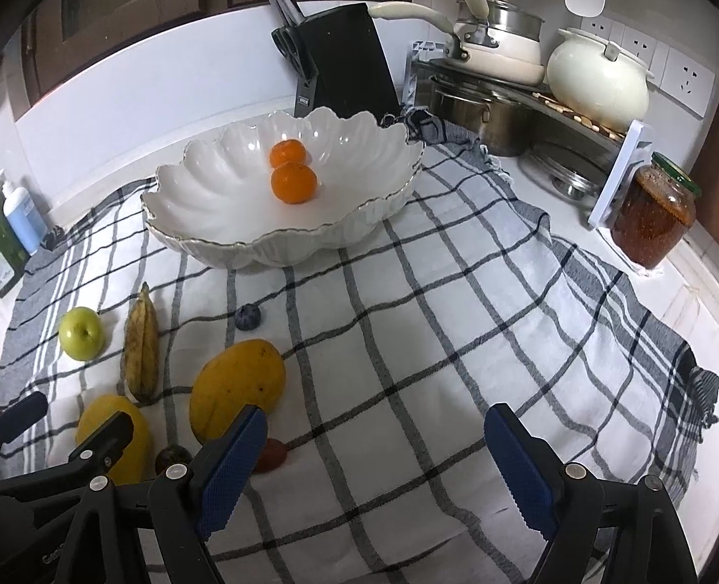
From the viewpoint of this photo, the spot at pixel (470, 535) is 125 mm away.
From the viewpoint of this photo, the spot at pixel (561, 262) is 265 mm away.
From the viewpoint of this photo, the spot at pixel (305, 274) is 259 mm away.
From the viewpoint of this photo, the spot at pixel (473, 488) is 148 mm away.
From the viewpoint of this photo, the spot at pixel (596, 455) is 148 mm away.
